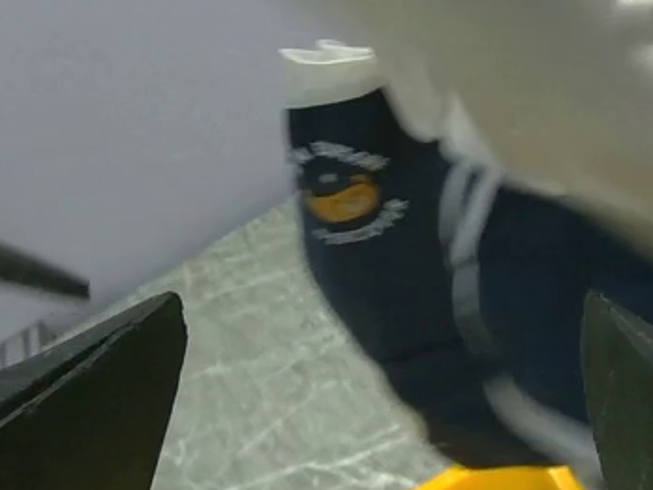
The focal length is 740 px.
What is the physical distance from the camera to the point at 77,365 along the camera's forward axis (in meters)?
0.110

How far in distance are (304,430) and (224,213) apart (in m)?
0.348

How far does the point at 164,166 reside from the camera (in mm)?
838

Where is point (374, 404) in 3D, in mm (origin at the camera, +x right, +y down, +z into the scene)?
(40, 129, 603)

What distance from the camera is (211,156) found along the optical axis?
2.780 ft

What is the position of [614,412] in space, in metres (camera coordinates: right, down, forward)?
(0.051, 0.029, 0.126)

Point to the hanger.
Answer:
[541,21]

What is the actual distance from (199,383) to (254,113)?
309 millimetres

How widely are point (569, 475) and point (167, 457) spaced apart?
365 millimetres

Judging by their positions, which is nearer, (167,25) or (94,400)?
(94,400)

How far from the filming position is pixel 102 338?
119 mm

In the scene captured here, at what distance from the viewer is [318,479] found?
57.7 cm

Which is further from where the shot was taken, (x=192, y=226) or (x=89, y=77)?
(x=192, y=226)

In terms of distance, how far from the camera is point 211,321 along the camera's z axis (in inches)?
30.10

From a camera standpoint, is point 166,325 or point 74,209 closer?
point 166,325

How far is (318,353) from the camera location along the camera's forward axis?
67.1 cm

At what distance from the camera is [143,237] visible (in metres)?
0.873
